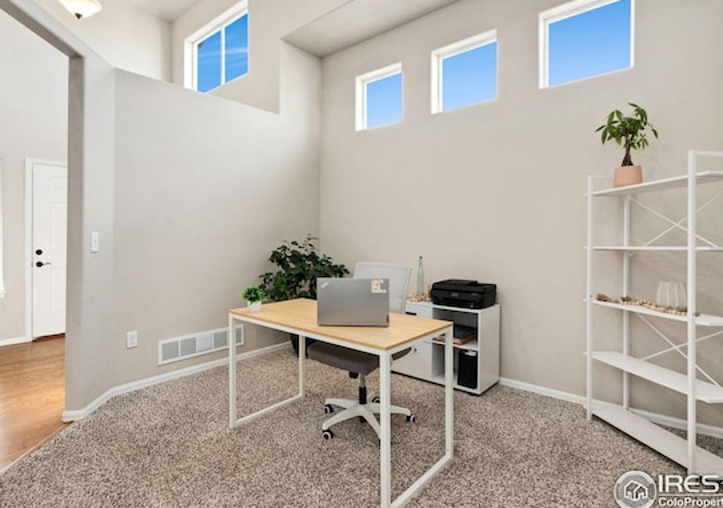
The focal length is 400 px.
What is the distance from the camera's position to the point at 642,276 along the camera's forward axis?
2.72 m

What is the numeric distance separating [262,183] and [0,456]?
2843 millimetres

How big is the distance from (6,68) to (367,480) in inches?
213

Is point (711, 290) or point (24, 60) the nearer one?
point (711, 290)

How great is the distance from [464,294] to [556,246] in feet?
2.52

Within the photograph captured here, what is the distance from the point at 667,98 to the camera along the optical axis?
8.48ft

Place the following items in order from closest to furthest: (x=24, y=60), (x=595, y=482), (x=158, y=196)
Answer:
(x=595, y=482)
(x=158, y=196)
(x=24, y=60)

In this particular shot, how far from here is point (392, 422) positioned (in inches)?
103

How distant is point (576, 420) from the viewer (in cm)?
264

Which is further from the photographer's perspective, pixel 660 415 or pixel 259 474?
pixel 660 415

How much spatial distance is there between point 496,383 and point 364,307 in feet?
6.00

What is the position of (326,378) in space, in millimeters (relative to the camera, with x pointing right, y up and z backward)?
(-308, -1068, -3397)

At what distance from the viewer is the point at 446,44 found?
3604mm

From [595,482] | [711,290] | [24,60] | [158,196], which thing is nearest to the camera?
[595,482]

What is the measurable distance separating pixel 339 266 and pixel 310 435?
7.05ft

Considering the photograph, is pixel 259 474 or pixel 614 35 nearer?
pixel 259 474

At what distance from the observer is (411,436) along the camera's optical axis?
95.0 inches

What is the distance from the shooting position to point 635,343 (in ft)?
9.02

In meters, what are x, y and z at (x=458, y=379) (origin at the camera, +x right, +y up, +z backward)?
(0.77, -1.01, -3.20)

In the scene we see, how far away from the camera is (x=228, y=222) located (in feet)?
12.4

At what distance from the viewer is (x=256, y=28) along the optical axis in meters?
4.42

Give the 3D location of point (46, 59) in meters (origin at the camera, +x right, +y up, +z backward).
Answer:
(-3.63, 2.24, -4.44)

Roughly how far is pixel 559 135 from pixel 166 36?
576cm
